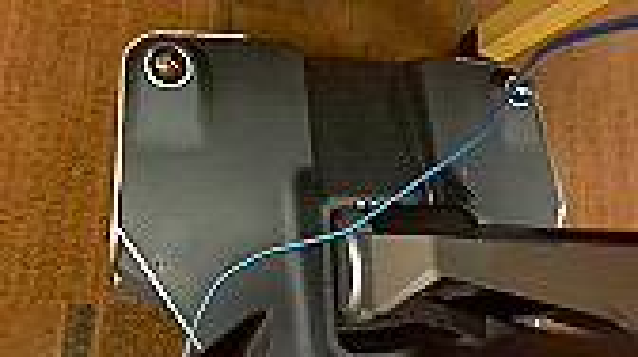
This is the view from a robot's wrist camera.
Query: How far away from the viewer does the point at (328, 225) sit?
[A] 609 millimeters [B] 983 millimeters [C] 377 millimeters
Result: [C] 377 millimeters
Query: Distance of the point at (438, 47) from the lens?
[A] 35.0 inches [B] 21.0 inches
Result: [A] 35.0 inches
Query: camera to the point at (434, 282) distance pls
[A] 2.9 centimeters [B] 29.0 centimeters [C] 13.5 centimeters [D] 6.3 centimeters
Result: [B] 29.0 centimeters
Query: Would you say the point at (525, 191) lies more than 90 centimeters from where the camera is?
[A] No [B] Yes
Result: [A] No
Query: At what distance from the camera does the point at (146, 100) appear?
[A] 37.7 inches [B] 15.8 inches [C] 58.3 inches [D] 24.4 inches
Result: [B] 15.8 inches
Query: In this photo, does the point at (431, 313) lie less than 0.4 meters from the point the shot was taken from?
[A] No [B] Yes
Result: [B] Yes
